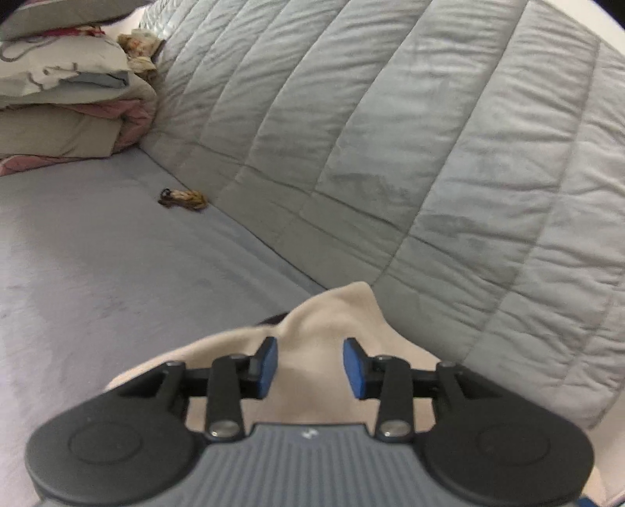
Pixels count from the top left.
Q1. whether the point at (300, 94) is farther from the viewer than the point at (166, 256)
a: Yes
b: No
A1. a

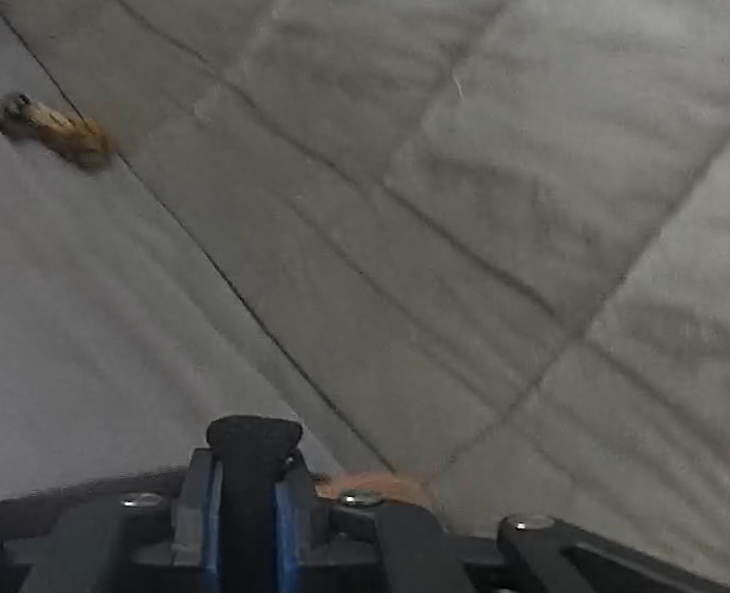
Q2. whether the point at (2, 80) is farther from the viewer than the point at (635, 461)
a: No
b: Yes
A2. b

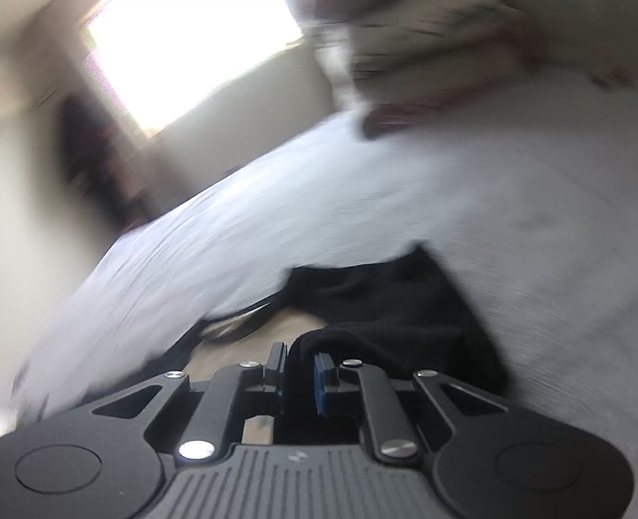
Q3. whether the point at (447, 351) is farther from the viewer than the point at (513, 213)
a: No
b: Yes
A3. a

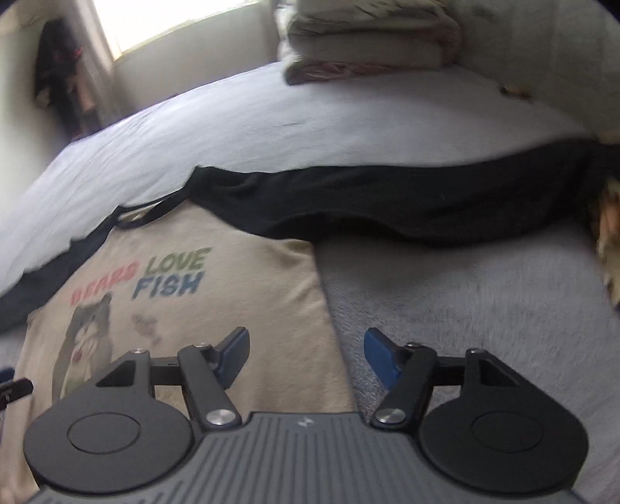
Q4. whether the point at (148, 114) is farther from the viewer than the point at (149, 185)
a: No
b: Yes
A4. b

